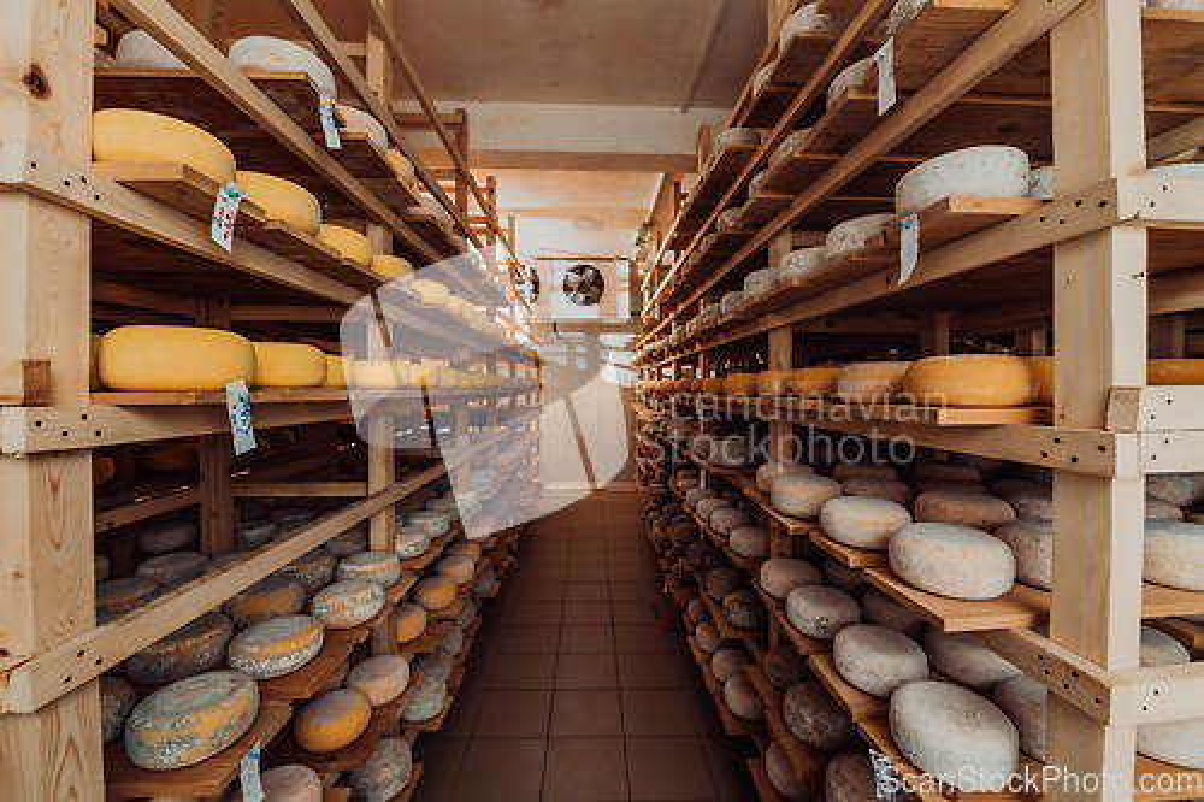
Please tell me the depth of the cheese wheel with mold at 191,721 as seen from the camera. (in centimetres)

101.7cm.

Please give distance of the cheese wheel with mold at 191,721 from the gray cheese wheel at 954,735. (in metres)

1.321m.

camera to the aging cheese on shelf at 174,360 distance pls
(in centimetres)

94.0cm.

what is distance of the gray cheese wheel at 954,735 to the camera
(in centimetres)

105.3cm.

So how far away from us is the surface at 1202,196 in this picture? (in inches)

33.5in.

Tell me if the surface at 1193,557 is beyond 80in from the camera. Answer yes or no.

No.

